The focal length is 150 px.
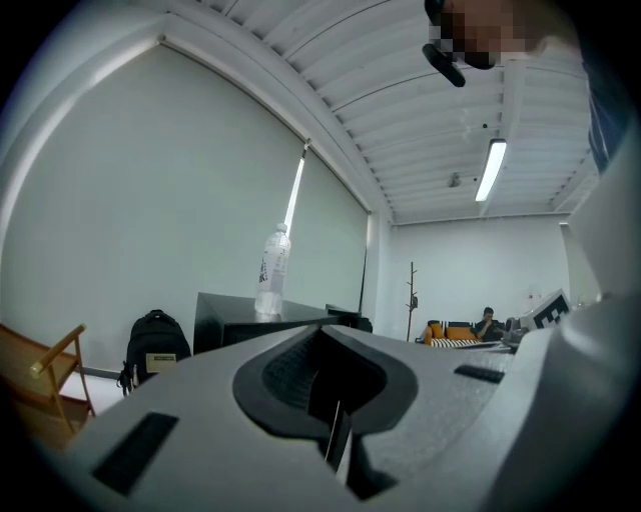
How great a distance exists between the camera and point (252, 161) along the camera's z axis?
99.5cm

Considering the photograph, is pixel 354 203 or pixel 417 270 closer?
pixel 354 203

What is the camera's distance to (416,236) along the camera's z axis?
3.26m

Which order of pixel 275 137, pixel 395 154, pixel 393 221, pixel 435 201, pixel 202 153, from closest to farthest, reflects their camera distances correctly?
pixel 202 153 → pixel 275 137 → pixel 395 154 → pixel 435 201 → pixel 393 221

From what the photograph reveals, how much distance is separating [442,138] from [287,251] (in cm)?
239.7

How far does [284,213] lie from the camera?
4.084ft

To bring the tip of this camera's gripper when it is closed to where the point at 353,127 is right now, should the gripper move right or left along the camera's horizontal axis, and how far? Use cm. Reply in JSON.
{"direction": "right", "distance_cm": 39.6}

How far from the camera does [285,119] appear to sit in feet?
3.87

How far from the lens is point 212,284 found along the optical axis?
30.88 inches

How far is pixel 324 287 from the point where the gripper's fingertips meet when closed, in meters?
1.57

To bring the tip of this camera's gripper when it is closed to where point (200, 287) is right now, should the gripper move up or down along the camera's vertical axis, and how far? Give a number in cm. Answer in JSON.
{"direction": "down", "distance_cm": 14.2}

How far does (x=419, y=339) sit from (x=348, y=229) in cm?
252.5

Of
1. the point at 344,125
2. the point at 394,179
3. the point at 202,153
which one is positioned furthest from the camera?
the point at 394,179

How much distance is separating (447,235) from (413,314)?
1942 millimetres

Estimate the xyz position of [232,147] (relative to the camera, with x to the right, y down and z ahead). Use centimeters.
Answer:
(-62.5, -76.0, 85.9)

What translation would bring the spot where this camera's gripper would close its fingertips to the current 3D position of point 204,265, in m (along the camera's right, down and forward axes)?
(-0.679, 0.016, 0.642)

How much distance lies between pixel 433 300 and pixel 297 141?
3652 millimetres

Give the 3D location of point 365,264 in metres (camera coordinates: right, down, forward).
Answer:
(0.817, 0.201, 2.704)

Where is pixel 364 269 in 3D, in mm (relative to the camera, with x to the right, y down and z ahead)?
(789, 289, 2672)

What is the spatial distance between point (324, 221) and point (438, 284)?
9.384ft

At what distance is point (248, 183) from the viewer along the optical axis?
0.98 metres

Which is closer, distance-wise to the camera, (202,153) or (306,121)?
(202,153)

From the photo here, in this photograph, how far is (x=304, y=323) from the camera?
1.046 ft

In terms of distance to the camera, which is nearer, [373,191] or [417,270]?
[373,191]

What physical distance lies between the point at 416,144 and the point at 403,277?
104.45 inches

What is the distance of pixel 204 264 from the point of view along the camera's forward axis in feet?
2.47

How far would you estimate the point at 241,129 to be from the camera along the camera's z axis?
0.89 meters
